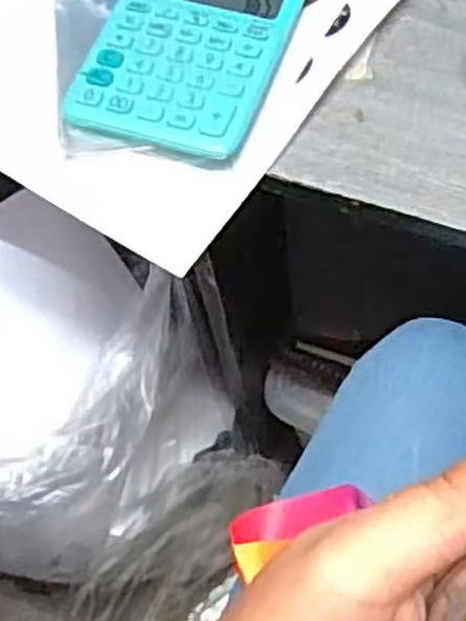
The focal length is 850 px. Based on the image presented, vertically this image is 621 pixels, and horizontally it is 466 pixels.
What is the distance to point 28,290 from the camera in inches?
29.90

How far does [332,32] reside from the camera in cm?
48.6

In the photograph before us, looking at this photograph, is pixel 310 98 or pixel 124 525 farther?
pixel 124 525

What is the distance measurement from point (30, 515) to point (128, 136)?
31.5 cm

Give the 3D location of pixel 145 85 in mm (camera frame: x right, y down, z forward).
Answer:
(-48, -124, 466)

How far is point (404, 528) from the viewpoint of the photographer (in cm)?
20.0

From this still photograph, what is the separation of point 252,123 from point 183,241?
0.079 m

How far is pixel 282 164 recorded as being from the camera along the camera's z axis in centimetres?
45.6

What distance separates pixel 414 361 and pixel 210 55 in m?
0.216

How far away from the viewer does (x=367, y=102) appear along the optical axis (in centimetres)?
47.0

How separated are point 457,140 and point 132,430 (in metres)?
0.338

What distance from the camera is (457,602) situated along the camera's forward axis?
0.712ft

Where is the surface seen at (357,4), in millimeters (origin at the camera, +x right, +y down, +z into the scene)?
(74, -182, 494)

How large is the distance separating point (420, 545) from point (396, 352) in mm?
333

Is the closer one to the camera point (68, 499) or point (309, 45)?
point (309, 45)

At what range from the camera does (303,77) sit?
476 mm

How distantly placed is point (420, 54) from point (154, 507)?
1.463ft

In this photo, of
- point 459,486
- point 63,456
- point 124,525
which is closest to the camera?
point 459,486

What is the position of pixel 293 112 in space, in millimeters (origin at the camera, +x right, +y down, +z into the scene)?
(34, -110, 468)

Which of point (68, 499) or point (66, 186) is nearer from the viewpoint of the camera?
point (66, 186)

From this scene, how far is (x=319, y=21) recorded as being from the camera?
0.488m

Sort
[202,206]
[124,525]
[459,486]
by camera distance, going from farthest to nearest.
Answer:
1. [124,525]
2. [202,206]
3. [459,486]

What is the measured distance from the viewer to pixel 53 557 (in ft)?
2.228
